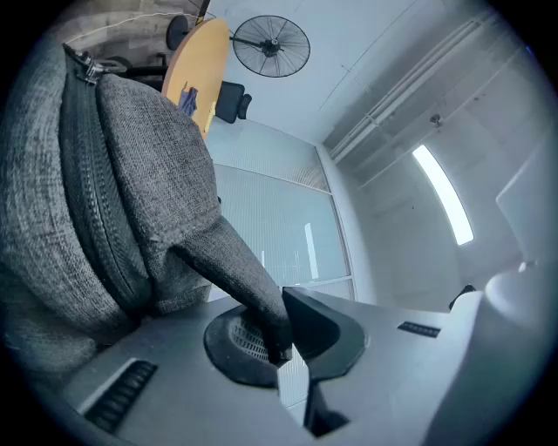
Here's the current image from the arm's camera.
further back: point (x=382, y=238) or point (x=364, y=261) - point (x=382, y=238)
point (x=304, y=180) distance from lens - 1.57 m
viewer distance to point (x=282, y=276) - 1.01 m
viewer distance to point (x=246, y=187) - 1.16 m
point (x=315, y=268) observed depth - 1.18 m
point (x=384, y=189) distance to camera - 1.95 m
